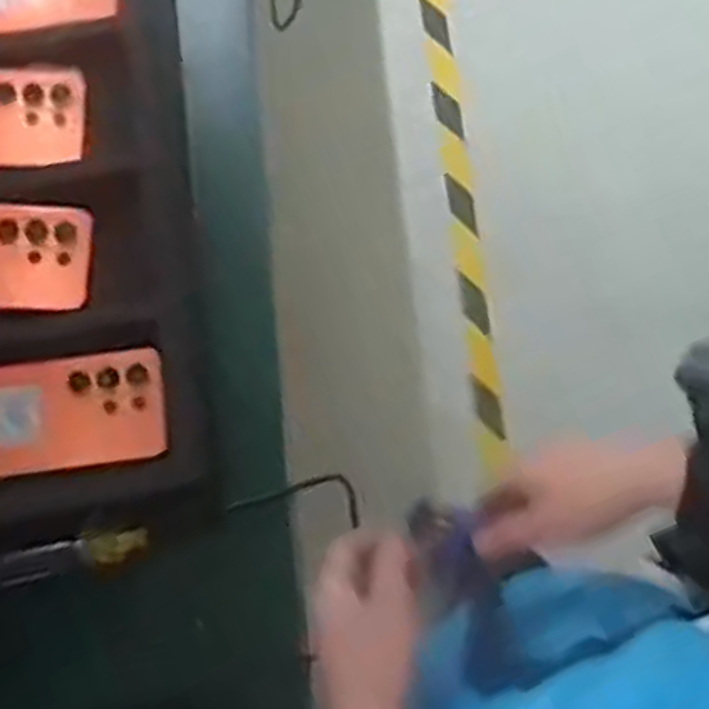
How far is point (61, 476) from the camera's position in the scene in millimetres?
693

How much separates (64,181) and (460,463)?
905mm

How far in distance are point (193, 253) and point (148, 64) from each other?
0.544 feet

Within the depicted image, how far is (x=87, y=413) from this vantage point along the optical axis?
68.9cm

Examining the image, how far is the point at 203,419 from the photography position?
705 mm

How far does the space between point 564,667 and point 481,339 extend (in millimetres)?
951

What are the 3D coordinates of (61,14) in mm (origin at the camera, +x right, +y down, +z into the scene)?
(-228, -267, 760)

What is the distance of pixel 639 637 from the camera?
1.643 ft

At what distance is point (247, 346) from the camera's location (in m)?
0.727

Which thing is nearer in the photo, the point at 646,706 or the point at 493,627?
the point at 646,706

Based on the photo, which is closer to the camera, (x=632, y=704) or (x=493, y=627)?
(x=632, y=704)

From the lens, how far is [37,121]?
73.4cm

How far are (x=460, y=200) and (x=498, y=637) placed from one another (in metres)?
0.957

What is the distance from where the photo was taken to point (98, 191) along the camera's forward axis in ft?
2.378

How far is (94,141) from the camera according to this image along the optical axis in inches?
29.01

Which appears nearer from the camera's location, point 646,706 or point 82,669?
point 646,706

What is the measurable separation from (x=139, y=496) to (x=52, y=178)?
243 mm

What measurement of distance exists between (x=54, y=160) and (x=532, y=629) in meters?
0.477

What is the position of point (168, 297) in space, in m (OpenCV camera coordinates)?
(-0.131, -0.042, 0.698)

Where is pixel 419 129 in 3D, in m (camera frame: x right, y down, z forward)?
(0.103, -0.353, 1.490)

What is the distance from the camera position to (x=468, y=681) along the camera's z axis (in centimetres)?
60.8
